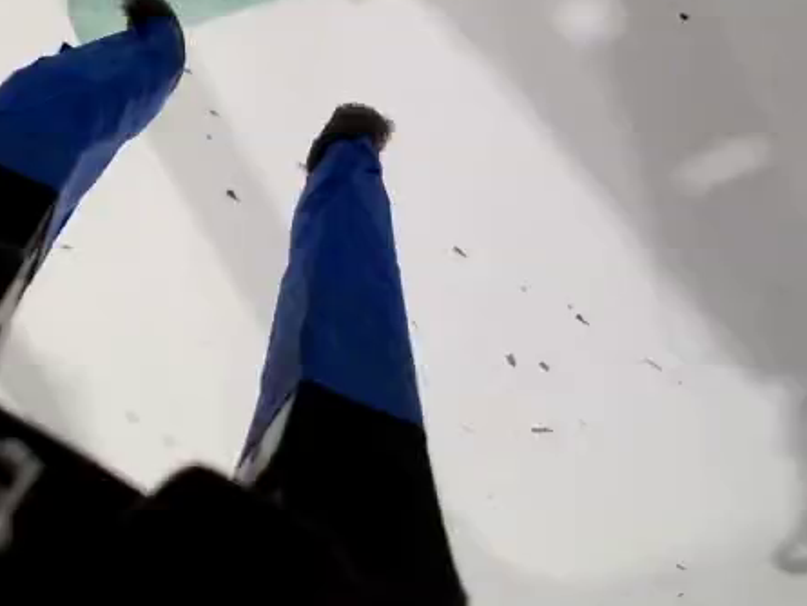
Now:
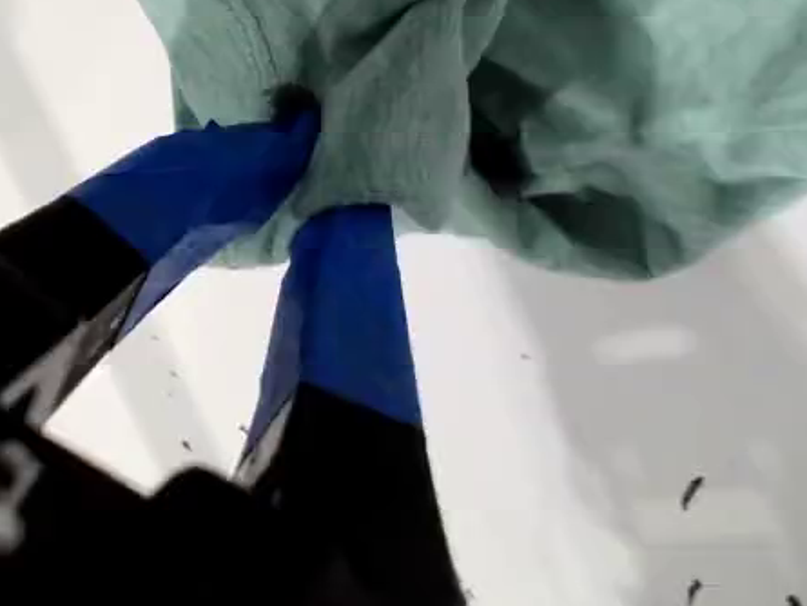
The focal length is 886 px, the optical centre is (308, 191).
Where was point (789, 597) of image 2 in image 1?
out of view
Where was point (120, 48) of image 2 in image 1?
out of view
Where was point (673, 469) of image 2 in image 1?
out of view
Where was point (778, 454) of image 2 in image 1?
out of view
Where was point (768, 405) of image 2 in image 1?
out of view
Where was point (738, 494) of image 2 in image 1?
out of view
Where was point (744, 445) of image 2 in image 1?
out of view
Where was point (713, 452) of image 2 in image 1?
out of view
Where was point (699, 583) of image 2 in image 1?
out of view
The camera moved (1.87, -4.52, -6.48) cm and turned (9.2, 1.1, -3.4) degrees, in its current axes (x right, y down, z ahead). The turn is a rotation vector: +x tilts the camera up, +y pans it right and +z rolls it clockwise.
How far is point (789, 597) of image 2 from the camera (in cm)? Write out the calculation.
Same point in image 1: out of view, so can't triangulate
Depth: about 22.7 cm
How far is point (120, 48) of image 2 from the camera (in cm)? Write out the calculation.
Same point in image 1: out of view, so can't triangulate
Depth: about 25.3 cm
